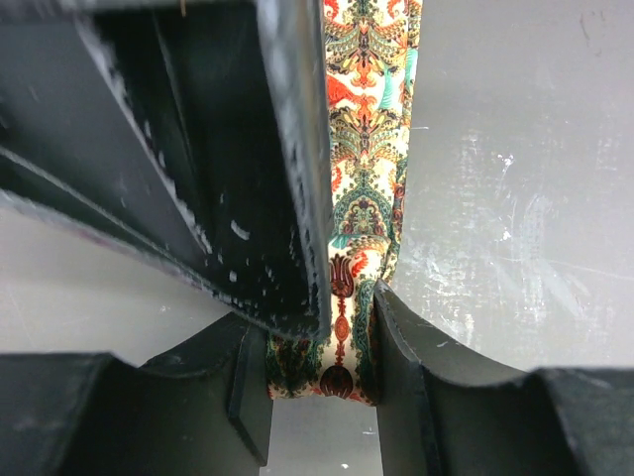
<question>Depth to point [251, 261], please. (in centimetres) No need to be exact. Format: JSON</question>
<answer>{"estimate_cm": 8}</answer>
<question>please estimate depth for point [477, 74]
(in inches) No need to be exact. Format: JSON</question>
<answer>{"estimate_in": 6}</answer>
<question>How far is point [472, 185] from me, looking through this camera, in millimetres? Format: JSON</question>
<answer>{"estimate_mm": 152}</answer>
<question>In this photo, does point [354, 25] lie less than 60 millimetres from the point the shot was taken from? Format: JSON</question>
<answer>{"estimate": false}</answer>
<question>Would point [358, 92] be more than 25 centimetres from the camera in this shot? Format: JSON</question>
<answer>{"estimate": false}</answer>
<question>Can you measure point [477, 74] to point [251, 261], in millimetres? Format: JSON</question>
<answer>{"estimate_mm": 128}</answer>
